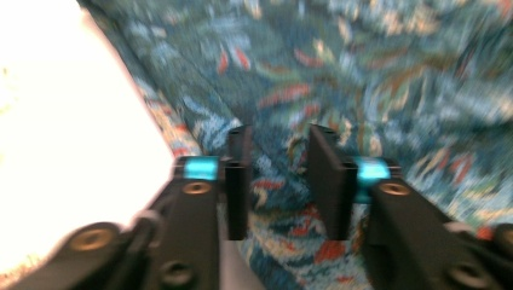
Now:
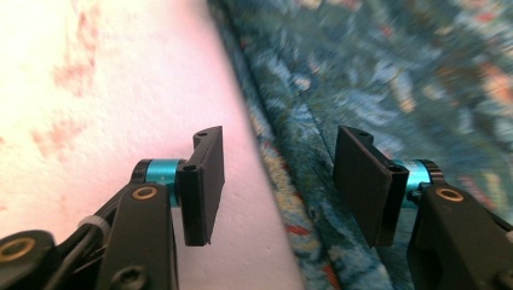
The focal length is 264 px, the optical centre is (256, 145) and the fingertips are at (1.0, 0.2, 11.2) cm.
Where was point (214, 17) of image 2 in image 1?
[100, 27]
